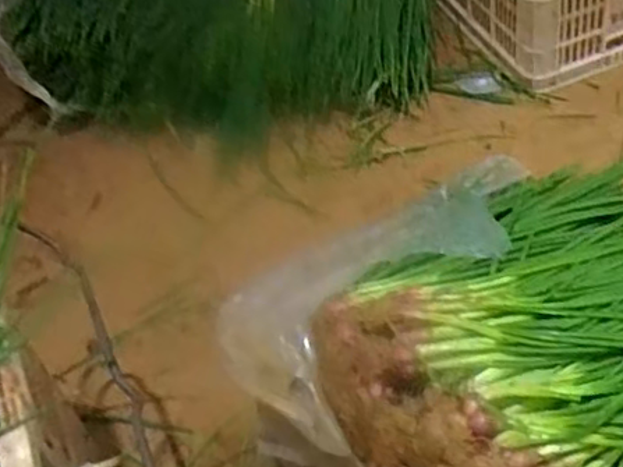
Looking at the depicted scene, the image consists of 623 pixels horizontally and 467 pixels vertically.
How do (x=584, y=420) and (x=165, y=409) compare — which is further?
(x=165, y=409)

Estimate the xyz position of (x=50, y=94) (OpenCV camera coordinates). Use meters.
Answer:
(-0.419, -0.221, 1.437)

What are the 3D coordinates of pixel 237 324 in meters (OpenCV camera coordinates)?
(-0.067, 0.087, 0.755)

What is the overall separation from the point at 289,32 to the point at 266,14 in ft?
0.199

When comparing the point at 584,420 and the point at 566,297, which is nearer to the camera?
the point at 584,420

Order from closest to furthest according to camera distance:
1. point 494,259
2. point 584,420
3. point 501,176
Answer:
point 584,420, point 494,259, point 501,176

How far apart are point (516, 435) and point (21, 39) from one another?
119.9 cm

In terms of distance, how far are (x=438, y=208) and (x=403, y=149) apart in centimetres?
43.9

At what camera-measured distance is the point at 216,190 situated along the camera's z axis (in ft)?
4.342

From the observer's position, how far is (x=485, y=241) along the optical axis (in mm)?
737

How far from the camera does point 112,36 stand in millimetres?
1469

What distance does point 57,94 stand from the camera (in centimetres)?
144.5

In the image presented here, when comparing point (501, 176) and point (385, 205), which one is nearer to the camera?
point (501, 176)

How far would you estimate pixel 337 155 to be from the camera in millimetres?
1319

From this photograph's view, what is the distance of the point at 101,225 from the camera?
4.369 feet

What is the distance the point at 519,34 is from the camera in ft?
4.328

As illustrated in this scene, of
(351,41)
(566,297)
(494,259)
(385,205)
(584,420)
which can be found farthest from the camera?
(351,41)

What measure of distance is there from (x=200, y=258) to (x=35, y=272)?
0.736 ft

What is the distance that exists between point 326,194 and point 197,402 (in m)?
0.382

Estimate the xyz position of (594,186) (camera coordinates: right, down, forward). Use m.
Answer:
(0.313, -0.054, 0.841)

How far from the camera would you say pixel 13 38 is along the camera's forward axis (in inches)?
58.26

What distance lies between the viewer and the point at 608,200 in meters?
0.790

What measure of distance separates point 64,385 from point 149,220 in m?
0.342
